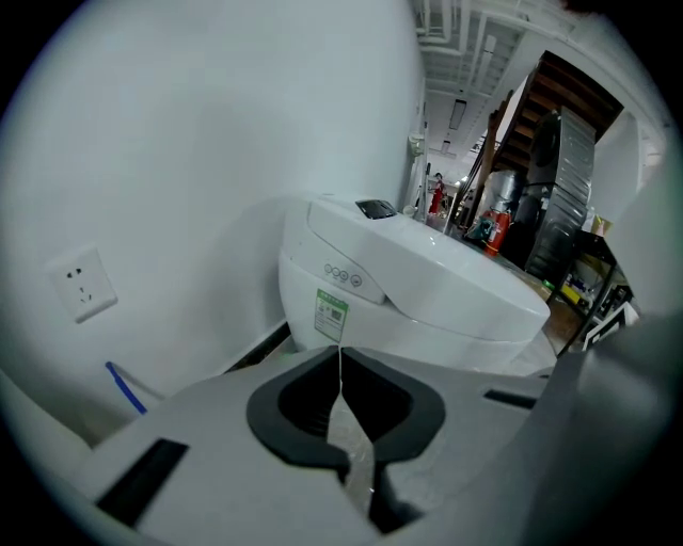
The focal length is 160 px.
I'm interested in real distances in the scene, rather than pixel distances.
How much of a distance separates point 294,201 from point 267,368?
0.875ft

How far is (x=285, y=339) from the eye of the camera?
55.5cm

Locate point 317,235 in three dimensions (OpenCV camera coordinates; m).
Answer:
(-0.037, -0.056, 0.243)

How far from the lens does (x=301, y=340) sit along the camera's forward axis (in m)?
0.396

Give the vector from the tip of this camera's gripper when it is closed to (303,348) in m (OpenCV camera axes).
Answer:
(-0.112, 0.160, 0.306)

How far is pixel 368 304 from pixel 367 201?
0.178 meters

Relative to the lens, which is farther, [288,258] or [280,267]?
[280,267]

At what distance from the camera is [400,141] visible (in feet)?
3.620

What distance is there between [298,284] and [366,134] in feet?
2.370

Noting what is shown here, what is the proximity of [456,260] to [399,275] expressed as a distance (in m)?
0.094

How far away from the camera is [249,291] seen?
1.182 ft

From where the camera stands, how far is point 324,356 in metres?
0.092

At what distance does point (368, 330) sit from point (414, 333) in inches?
2.72

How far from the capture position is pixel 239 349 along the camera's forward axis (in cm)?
38.0

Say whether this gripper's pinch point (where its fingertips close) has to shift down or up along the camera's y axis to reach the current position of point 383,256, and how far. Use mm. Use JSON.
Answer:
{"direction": "up", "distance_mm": 72}

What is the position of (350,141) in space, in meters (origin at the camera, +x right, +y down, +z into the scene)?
(0.034, -0.487, 0.507)

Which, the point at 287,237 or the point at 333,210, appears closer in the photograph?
the point at 333,210

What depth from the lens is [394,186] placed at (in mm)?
1339

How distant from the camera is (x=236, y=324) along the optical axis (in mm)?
350

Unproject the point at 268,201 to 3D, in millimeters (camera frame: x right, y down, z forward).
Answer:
(-161, -156, 323)

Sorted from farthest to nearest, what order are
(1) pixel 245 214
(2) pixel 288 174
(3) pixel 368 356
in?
(2) pixel 288 174 > (1) pixel 245 214 > (3) pixel 368 356

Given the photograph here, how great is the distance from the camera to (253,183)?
27.5 cm

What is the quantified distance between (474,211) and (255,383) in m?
3.272

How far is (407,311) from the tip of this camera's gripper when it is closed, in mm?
124

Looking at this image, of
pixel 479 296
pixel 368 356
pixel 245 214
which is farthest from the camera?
pixel 245 214

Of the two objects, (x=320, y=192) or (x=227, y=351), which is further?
(x=320, y=192)

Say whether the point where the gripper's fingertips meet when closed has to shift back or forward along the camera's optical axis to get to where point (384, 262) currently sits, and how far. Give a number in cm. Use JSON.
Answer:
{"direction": "forward", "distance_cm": 9.0}
